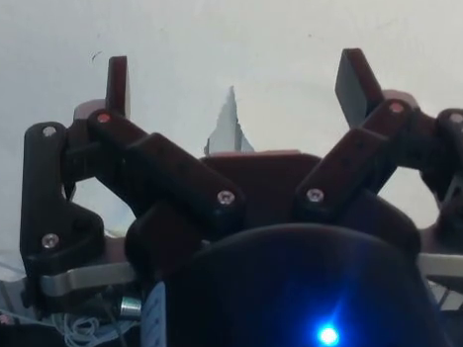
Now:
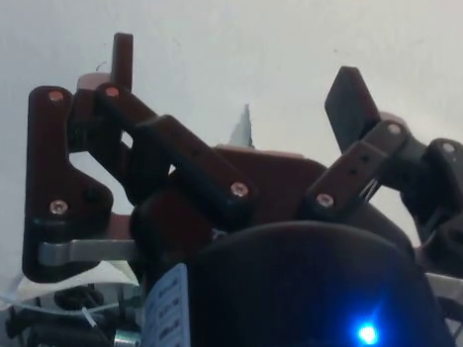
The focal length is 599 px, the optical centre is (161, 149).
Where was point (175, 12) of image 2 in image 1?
[161, 5]
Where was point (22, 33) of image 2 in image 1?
[23, 28]
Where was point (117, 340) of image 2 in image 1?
[123, 306]
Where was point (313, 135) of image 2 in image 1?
[294, 113]
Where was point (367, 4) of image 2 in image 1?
out of view
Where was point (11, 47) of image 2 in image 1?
[14, 41]
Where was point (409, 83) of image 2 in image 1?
[379, 63]
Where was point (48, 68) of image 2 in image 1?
[49, 59]
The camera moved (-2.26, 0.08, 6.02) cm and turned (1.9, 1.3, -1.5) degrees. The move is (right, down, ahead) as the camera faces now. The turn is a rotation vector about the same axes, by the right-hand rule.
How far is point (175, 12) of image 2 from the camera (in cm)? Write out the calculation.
Match in image 1: (161, 5)
Lens distortion: small
With the camera's turn undone = (161, 5) rotated by (-1.9, -1.3, 1.5) degrees = (151, 26)
Parallax in x = 151 - 175 = -24 px
Pixels from centre = 151 - 161 = -10 px
Depth = (focal length * move right - pixels from centre * move ahead) / parallax = (599 * (-2.26) - (-10) * 6.02) / (-24) = (-1353.74 - (-60.2)) / (-24) = -1293.54 / (-24) = 53.9 cm
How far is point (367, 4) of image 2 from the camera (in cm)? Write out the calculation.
Match in image 1: out of view, so can't triangulate
Depth by eye ~ 54.5 cm
